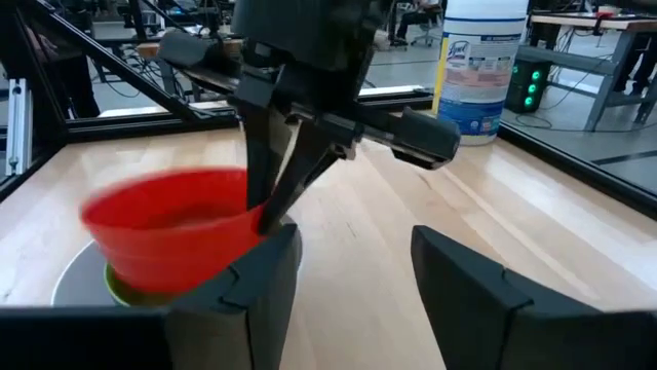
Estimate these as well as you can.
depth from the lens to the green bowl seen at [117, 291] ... 19.3 centimetres
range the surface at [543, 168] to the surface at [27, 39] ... 75.9 centimetres
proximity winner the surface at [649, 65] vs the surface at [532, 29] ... the surface at [649, 65]
